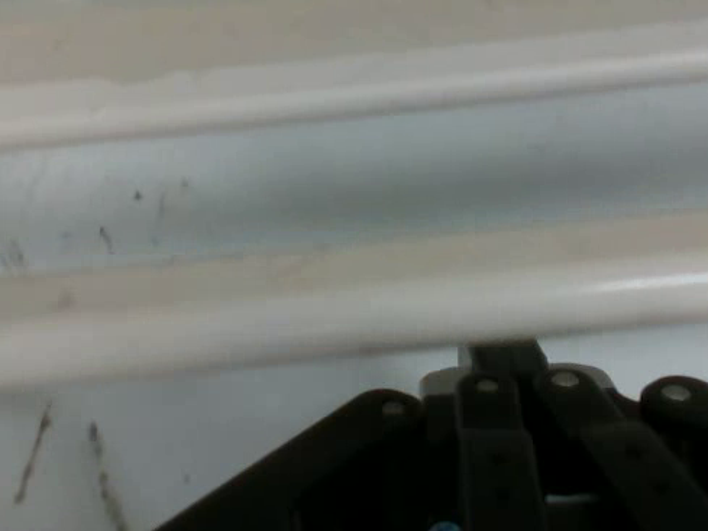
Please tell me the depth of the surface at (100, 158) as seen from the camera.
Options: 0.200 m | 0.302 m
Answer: 0.302 m
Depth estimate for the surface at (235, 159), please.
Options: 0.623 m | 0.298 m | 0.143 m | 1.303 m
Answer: 0.298 m
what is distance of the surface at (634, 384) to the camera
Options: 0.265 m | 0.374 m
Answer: 0.265 m
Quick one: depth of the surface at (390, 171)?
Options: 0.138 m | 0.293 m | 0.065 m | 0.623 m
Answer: 0.293 m
